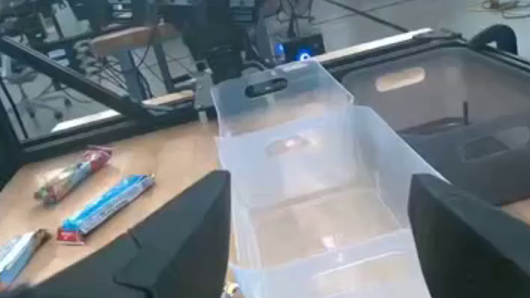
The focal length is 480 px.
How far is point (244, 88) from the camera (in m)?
0.62
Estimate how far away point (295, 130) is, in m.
0.44
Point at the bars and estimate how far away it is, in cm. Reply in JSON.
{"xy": [110, 207], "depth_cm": 52.7}
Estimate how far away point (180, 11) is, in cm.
57.1
